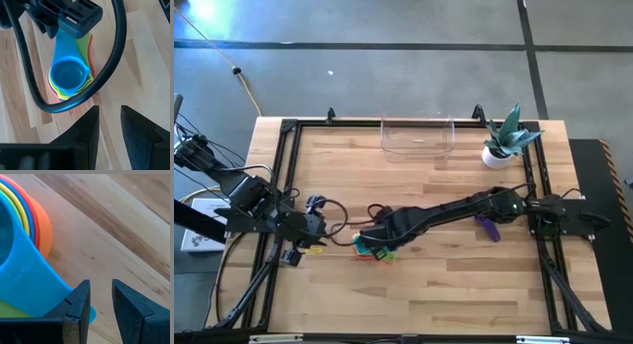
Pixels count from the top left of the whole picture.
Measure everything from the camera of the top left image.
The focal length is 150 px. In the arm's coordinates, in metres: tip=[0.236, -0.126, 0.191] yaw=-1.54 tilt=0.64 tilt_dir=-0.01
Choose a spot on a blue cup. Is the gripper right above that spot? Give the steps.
Blue cup: pixel (69, 75)
Going straight down, the gripper lands at: (100, 125)
Error right in the image ≈ -0.056 m
Error up in the image ≈ 0.082 m
Image right, in the arm's axes = (cos(yaw), sin(yaw)) = (cos(-1.54), sin(-1.54)) = (0.031, -1.000)
Image up, in the arm's axes = (-sin(yaw), cos(yaw)) = (1.000, 0.031)
Move = error right · image right + error up · image up = -0.056 · (0.031, -1.000) + 0.082 · (1.000, 0.031) = (0.080, 0.059) m
Goal = tip + move = (0.236, -0.126) + (0.080, 0.059) = (0.316, -0.067) m
Length of the move = √(0.080² + 0.059²) = 0.099 m
Lined up (within 0.02 m)? 0.099 ≥ 0.02, so no
